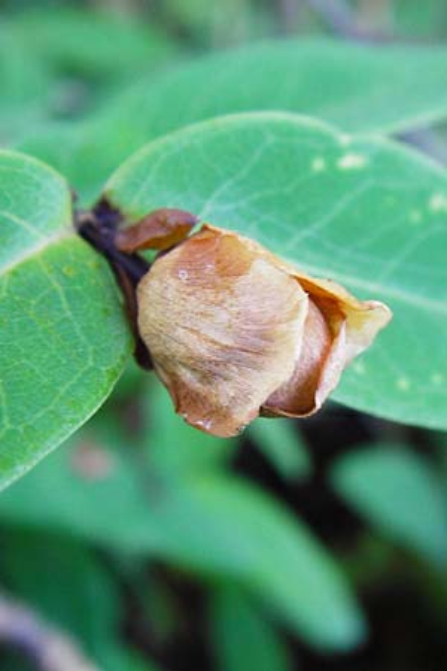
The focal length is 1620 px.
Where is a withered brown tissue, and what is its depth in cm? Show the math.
Pixel: (248, 330)
Edges: (140, 309), (361, 351)
Size in pixels = √((361 − 140)² + (351 − 309)²) = 225 px
Actual size ≈ 2.0 cm
Depth = focal length × actual size / size in pixels = 1620 × 2.0 / 225 = 14.4 cm
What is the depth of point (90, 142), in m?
0.194
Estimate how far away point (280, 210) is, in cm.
16.6
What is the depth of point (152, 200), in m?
0.164
